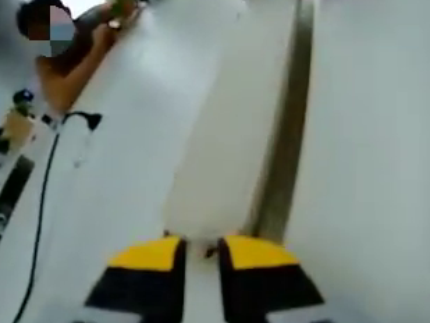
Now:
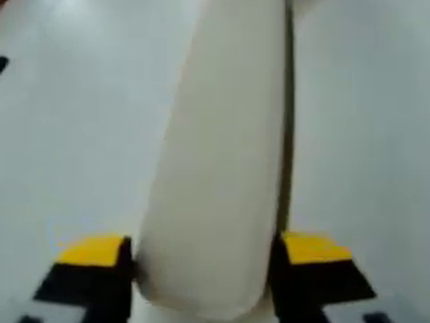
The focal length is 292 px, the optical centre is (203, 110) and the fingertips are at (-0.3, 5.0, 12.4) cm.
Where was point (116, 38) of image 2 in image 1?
[188, 79]
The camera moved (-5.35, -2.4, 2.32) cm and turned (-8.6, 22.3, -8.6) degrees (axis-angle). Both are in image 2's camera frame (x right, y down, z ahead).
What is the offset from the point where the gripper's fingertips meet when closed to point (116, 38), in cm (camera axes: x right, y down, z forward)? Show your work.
Same point in image 1: (188, 79)
Lens distortion: too large to triangulate
Depth ≈ 27.7 cm
Right of the camera ≈ -8.8 cm
Down from the camera ≈ -7.3 cm
From the fingertips = (right, down, depth) - fingertips = (-8.8, -7.3, 27.7) - (-0.3, 5.0, 12.4) = (-8.5, -12.3, 15.3) cm
Between the fingers? no
